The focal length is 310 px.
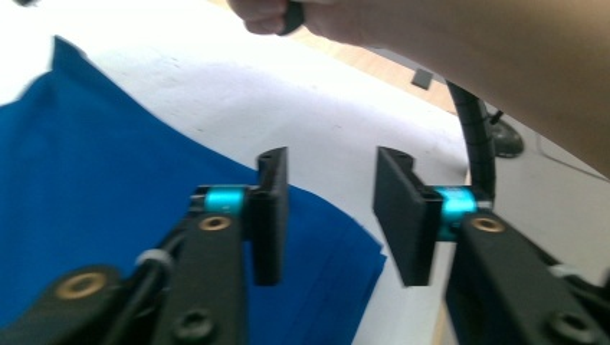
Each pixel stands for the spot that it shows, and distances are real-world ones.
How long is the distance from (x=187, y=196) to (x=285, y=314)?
3.12 inches

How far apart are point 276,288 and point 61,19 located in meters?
0.300

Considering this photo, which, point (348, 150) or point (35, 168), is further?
point (348, 150)

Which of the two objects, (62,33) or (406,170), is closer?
(406,170)

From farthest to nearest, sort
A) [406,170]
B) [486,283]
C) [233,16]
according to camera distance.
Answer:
[233,16] → [406,170] → [486,283]

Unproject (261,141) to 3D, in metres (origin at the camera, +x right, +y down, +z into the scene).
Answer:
(-0.030, -0.021, 0.211)

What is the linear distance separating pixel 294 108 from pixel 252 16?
0.254 feet

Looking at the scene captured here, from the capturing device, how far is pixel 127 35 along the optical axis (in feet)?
0.892

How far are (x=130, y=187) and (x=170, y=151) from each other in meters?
0.033

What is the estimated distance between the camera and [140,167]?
173 millimetres

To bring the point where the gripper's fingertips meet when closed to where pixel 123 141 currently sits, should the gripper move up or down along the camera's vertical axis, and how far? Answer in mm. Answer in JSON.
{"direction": "up", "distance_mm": 20}

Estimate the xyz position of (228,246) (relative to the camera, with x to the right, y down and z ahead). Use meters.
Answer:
(-0.016, 0.016, 0.065)

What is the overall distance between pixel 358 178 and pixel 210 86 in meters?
0.136

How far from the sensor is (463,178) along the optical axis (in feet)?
0.750

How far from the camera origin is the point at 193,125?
0.209m

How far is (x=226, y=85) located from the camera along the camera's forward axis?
0.249 m

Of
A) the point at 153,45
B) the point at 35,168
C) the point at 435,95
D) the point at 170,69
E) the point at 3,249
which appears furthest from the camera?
the point at 435,95

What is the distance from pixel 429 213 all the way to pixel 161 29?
1.002ft

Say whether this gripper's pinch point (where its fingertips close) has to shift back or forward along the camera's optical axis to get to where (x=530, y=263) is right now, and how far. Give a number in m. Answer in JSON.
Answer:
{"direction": "back", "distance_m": 0.052}

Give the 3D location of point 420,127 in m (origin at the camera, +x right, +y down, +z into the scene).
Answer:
(0.098, -0.039, 0.265)

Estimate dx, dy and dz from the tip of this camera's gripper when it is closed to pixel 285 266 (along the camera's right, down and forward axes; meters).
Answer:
(-0.019, 0.043, 0.037)

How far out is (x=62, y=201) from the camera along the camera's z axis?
0.489 ft

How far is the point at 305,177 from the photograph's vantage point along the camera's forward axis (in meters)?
0.197

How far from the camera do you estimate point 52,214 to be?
0.471ft

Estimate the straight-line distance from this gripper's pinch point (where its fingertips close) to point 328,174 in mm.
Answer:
92

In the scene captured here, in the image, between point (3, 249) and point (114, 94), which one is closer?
point (3, 249)

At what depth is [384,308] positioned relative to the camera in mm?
148
